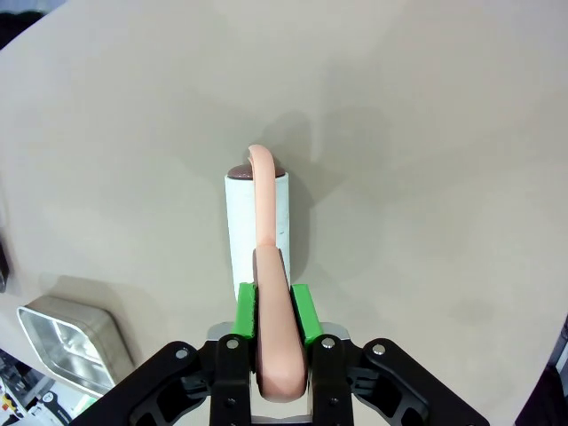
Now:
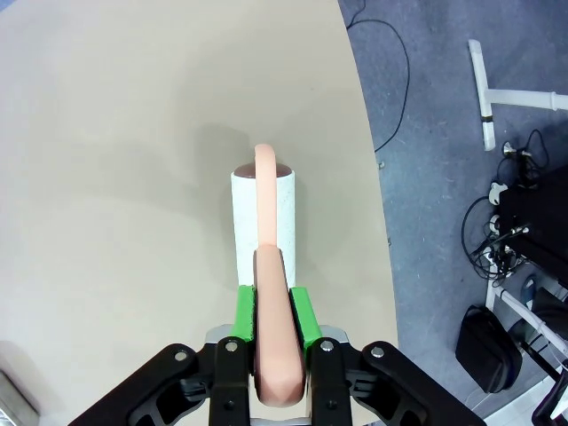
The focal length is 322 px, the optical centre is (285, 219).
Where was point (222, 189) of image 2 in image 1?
[482, 201]
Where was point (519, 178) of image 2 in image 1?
out of view
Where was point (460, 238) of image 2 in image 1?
hidden
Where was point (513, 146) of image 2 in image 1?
out of view
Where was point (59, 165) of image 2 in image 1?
[314, 117]
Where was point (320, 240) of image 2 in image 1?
[534, 273]
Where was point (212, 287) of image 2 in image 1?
[430, 292]
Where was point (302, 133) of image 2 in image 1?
[556, 172]
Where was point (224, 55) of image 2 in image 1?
[518, 74]
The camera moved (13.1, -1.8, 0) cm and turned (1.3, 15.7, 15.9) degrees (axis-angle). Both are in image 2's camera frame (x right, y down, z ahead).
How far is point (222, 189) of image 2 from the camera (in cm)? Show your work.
Same point in image 1: (482, 201)
Lens distortion: too large to triangulate
Depth ~ 25.3 cm
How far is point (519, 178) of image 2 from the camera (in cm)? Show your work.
Same point in image 1: out of view, so can't triangulate
Depth ~ 112.1 cm
